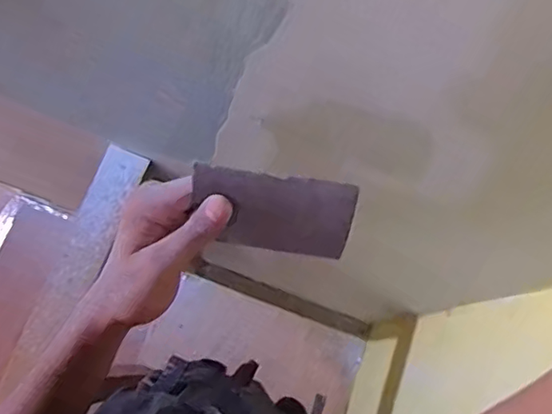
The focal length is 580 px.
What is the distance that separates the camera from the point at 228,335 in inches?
67.80

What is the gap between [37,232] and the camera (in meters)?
1.829

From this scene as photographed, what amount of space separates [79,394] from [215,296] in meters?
1.332

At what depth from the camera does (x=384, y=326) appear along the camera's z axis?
1664mm

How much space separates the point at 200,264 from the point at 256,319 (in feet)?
0.781

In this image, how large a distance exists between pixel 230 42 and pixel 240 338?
139.5cm

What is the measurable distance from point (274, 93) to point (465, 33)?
199mm

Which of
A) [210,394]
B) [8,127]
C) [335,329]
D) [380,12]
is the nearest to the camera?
[380,12]

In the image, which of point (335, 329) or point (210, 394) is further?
point (335, 329)

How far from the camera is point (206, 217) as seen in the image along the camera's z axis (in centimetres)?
35.2

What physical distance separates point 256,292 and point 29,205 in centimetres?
78.7

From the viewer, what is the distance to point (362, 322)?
66.34 inches

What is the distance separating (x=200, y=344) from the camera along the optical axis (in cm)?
171.5

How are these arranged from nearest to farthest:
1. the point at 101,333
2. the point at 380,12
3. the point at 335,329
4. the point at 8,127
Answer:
the point at 380,12 → the point at 101,333 → the point at 8,127 → the point at 335,329

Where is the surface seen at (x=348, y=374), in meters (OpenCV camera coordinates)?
(0.208, 0.479, 1.655)

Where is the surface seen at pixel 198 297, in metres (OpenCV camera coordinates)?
(-0.231, 0.270, 1.713)

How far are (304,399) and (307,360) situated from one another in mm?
107

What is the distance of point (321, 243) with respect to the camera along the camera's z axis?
375mm

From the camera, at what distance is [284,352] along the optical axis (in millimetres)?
1704

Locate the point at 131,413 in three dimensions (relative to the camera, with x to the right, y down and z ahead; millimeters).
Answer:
(-141, 201, 560)

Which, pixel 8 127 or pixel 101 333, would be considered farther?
pixel 8 127

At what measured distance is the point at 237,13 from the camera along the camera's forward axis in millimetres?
381
